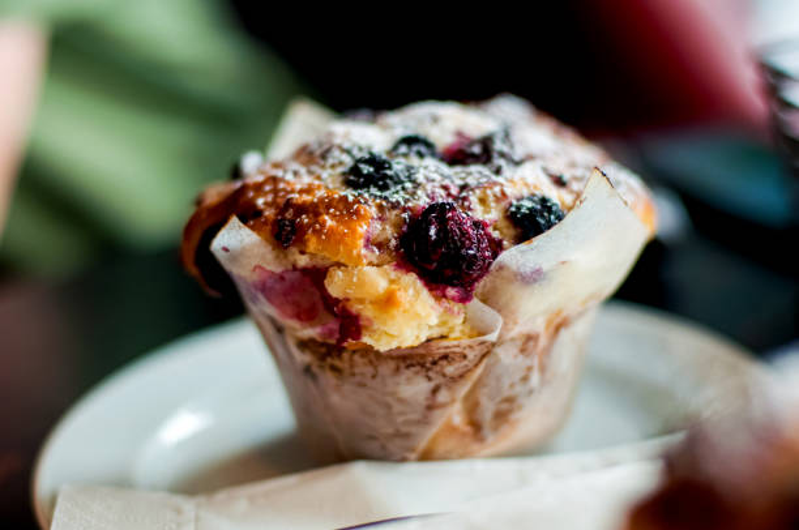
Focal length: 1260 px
[request] 2 in: is the muffin located at [426, 272] wider than that? (Y/N)
[reply] Y
[request] How long is the muffin top located at [410, 205], measured along its longest visible side? Measure in inches. Just the number.
[reply] 3.5
[request] How wide does the hand have to open to take the parchment paper wrapper? Measure in inches. Just the number.
[reply] 3.0
[request] how far is it the muffin top located at [410, 205] to the parchment paper wrapper located at [454, 374]
Measure in inches. Just the number.
[reply] 1.4
